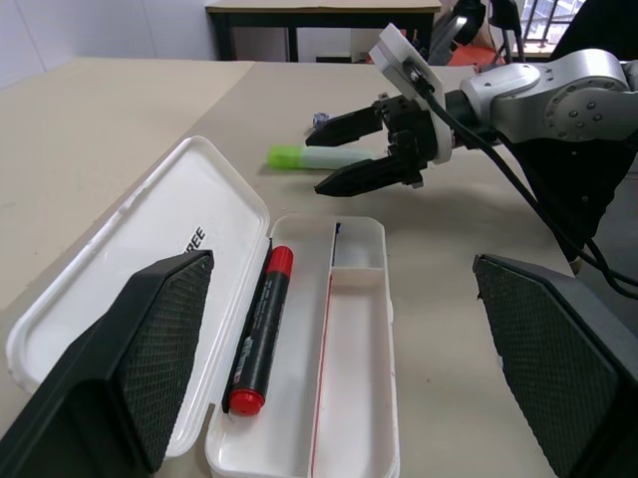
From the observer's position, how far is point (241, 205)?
263 millimetres

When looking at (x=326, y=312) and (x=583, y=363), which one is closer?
(x=583, y=363)

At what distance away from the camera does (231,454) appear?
0.18 m

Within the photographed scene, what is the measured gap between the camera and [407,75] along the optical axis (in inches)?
10.49

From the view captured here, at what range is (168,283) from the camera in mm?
75

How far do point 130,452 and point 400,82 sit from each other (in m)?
0.27

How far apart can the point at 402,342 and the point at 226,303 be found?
102mm

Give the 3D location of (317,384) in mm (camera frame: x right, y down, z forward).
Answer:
(-1, 76, 207)

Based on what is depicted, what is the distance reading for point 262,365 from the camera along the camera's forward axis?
202 millimetres

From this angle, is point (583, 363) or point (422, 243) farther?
point (422, 243)

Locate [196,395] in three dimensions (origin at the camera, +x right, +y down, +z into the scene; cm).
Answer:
(-5.7, 7.2, 18.1)

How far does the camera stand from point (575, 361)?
65 mm

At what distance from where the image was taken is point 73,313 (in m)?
0.14

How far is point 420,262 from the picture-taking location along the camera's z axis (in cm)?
27.5

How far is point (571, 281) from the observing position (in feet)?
0.24

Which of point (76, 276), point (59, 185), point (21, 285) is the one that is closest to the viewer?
point (76, 276)

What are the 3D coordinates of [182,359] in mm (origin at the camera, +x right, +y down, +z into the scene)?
(-28, 24, 80)

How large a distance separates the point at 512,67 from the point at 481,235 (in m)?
0.13

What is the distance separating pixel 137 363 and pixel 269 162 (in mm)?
344

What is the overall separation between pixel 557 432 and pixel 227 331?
0.551 ft

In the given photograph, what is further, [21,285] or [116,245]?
[21,285]

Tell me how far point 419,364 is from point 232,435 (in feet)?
0.34

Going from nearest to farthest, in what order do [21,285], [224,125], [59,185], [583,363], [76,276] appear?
[583,363] → [76,276] → [21,285] → [59,185] → [224,125]
